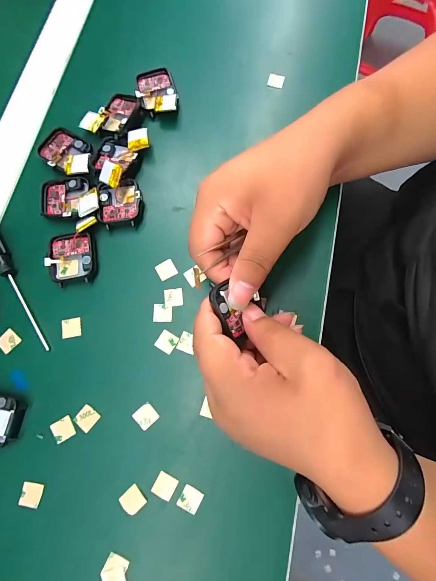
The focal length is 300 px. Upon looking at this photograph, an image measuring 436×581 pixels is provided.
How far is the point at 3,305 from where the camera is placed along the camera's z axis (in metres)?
0.266

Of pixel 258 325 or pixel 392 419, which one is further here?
pixel 392 419

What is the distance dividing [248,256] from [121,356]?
0.136 m

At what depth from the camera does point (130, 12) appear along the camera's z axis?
33.8 cm

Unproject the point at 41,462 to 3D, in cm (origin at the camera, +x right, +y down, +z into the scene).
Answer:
(-13.0, 12.8, 23.6)

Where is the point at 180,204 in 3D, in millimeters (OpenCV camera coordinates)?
(-33, -81, 284)

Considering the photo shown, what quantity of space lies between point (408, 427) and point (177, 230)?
0.299m

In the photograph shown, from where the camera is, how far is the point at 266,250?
193 millimetres

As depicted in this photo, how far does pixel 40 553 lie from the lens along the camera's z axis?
22.5 centimetres

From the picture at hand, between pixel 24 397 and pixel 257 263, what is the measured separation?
0.681 feet

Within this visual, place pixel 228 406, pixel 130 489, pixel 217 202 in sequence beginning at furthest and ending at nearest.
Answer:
pixel 130 489 → pixel 217 202 → pixel 228 406

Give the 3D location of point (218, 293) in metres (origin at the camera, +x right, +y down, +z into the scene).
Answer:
(0.001, 0.002, 0.205)

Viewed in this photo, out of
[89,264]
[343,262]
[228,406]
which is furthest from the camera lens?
[343,262]

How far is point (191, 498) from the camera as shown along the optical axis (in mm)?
225

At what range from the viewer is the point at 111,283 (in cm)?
26.1

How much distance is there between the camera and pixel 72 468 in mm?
235

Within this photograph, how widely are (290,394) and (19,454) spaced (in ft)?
0.698

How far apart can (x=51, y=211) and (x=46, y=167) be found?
1.70 inches

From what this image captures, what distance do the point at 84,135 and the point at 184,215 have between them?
122 millimetres

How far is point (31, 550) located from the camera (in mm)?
226

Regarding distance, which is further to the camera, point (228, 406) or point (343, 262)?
point (343, 262)

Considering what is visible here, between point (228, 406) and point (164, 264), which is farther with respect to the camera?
point (164, 264)

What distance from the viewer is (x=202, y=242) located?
205 millimetres
